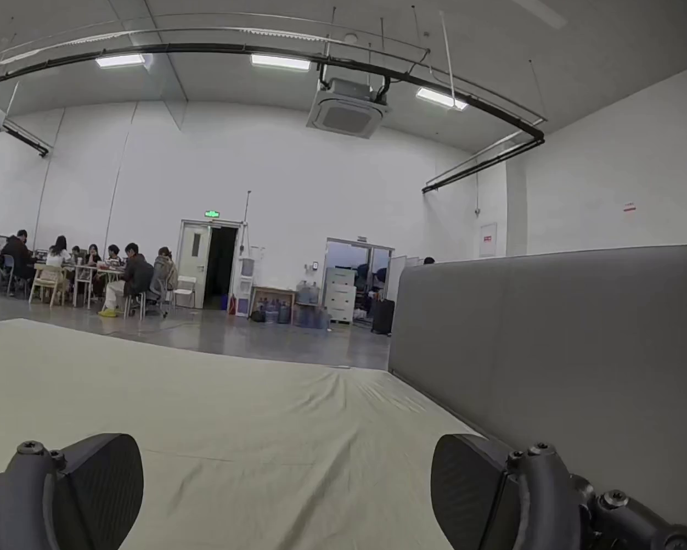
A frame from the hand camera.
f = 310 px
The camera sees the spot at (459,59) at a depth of 4.6 m.
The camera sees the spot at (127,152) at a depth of 6.2 m.
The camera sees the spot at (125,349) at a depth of 1.1 m.
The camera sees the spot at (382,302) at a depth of 7.1 m.
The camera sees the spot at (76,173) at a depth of 5.8 m.
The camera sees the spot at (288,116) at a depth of 7.3 m.
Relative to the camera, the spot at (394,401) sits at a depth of 1.0 m.
